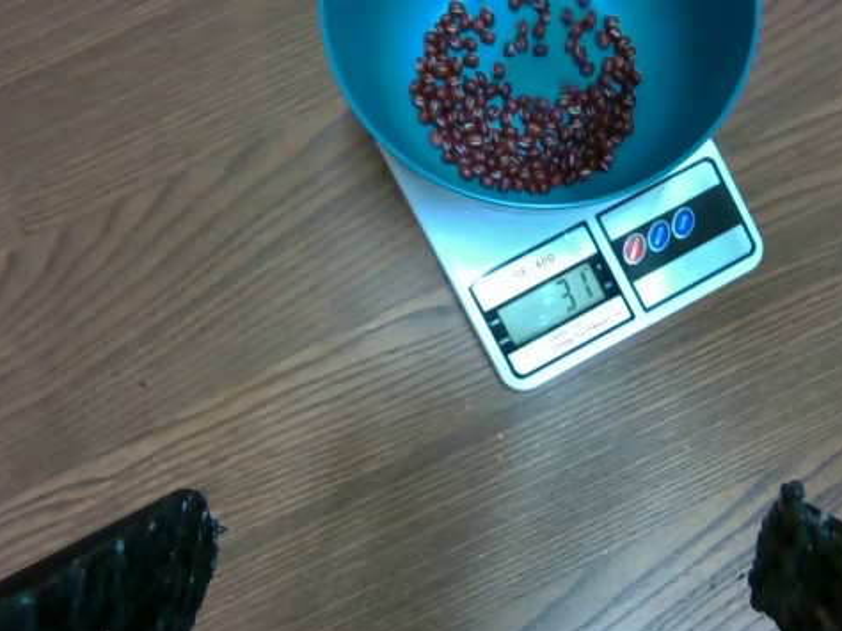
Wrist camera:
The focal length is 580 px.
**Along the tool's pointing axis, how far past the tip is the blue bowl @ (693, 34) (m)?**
0.217 m

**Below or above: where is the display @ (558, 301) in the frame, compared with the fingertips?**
above

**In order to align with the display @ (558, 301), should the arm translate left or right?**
right

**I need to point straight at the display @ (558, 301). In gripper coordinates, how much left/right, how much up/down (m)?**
0.031 m to the right, 0.047 m down

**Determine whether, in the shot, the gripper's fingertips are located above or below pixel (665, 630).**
above

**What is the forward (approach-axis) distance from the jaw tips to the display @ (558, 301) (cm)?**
19.5 cm

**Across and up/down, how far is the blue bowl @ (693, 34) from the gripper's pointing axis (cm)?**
8.9 cm to the right, 7.5 cm up

